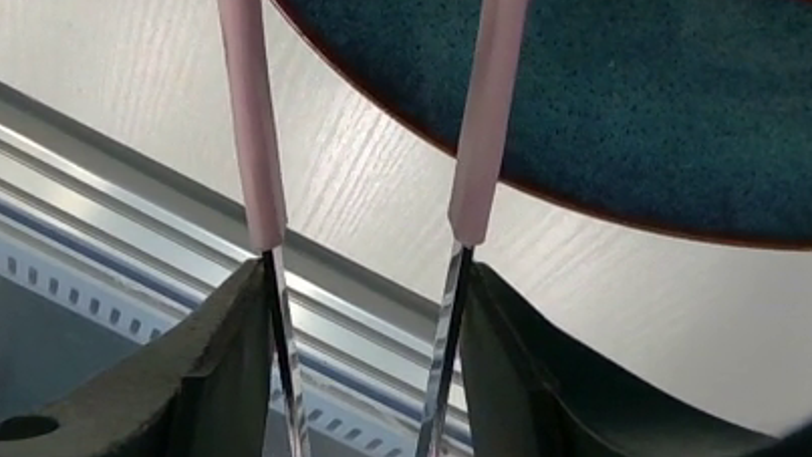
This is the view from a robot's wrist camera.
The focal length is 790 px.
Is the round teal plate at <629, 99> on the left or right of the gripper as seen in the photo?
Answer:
Right.
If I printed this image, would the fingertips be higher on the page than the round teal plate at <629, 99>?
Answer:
No.
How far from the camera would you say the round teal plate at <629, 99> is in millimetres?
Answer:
175 millimeters.
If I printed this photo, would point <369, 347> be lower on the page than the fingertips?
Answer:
Yes.
